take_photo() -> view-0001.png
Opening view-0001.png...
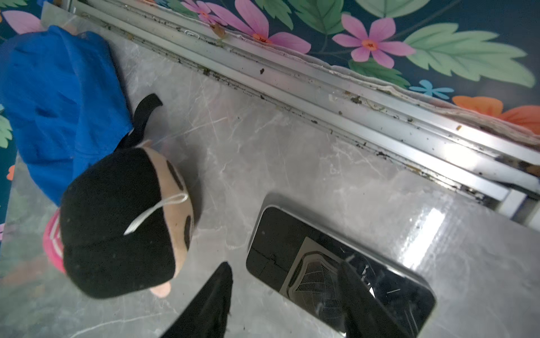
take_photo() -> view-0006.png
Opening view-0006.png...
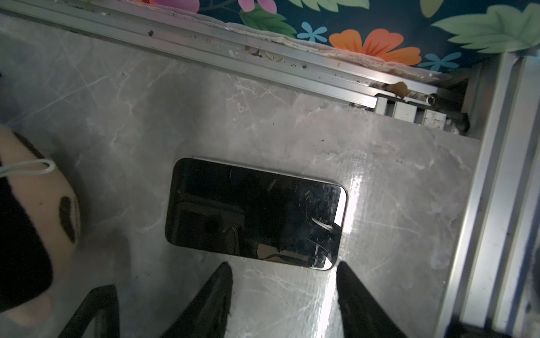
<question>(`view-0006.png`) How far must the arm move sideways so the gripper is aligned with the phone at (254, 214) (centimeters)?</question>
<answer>left 2.1</answer>
